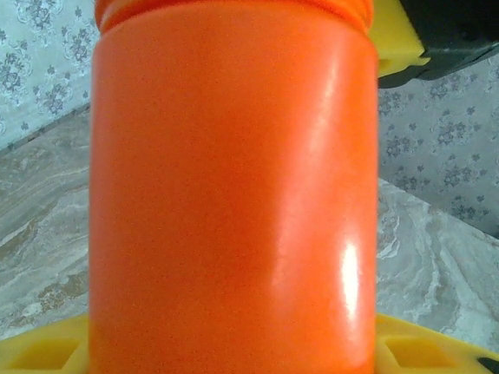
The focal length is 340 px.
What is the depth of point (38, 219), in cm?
40.2
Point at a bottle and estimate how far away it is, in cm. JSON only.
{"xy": [234, 203], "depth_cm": 4.9}
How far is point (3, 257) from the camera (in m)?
0.363
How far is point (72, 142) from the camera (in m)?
0.497
